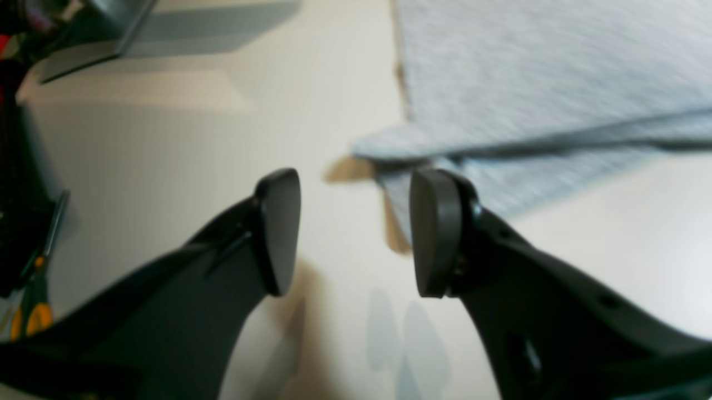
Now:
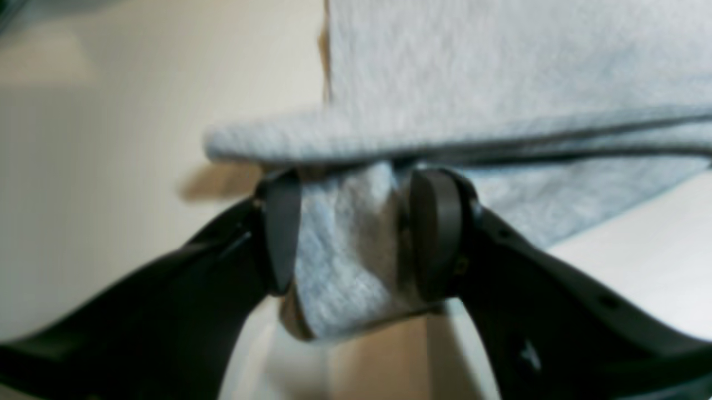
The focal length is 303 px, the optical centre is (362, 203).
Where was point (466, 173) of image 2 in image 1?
[496, 157]
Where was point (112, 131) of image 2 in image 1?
[268, 144]
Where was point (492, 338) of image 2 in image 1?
on the gripper
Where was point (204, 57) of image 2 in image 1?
[317, 89]
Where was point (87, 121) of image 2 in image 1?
[249, 138]
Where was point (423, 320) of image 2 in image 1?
hidden
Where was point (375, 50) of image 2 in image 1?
[435, 78]
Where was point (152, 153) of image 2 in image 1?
[298, 157]
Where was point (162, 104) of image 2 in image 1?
[296, 124]
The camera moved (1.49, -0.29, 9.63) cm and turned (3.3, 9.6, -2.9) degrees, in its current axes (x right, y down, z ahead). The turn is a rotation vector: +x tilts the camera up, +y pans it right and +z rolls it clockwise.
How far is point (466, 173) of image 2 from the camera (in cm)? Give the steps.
In image 1: (496, 157)
Lens distortion: small
Corrected for the turn = (496, 157) rotated by (-3.3, -9.6, 2.9) degrees = (440, 182)
Parallax in x = 440 − 466 = -26 px
Pixels from centre = 440 − 362 = 78 px
Depth = (focal length × move right − pixels from centre × move ahead) ÷ parallax = (303 × 1.49 − 78 × 9.63) ÷ (-26) = (451.47 − 751.14) ÷ (-26) = -299.67 ÷ (-26) = 11.5 cm
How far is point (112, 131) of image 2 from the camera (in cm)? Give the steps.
In image 1: (268, 144)
Lens distortion: small
Corrected for the turn = (268, 144) rotated by (-3.3, -9.6, 2.9) degrees = (213, 152)
Parallax in x = 213 − 112 = 101 px
Pixels from centre = 213 − 362 = -149 px
Depth = (focal length × move right − pixels from centre × move ahead) ÷ parallax = (303 × 1.49 − (-149) × 9.63) ÷ 101 = (451.47 − (-1434.87)) ÷ 101 = 1886.34 ÷ 101 = 18.7 cm
